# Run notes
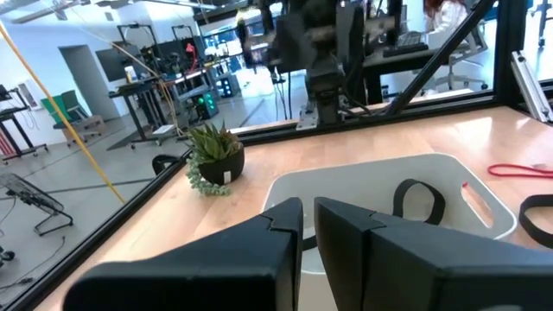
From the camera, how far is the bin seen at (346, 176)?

33 centimeters

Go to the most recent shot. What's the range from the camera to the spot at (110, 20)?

463 centimeters

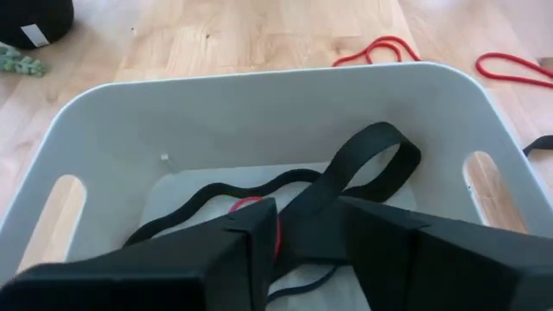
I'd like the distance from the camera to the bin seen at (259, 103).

15 centimeters

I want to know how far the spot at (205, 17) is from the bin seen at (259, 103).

21 centimeters

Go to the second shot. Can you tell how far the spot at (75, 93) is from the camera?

25 centimeters

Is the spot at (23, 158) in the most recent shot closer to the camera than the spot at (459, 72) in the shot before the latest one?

yes

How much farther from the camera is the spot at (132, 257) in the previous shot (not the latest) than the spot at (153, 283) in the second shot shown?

36 centimeters

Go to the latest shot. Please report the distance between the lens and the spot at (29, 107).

25 centimeters

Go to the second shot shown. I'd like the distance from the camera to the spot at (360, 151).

15 centimeters

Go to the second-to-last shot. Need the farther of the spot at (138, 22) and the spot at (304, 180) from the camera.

the spot at (138, 22)

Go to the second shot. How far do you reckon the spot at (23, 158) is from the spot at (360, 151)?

25 centimeters

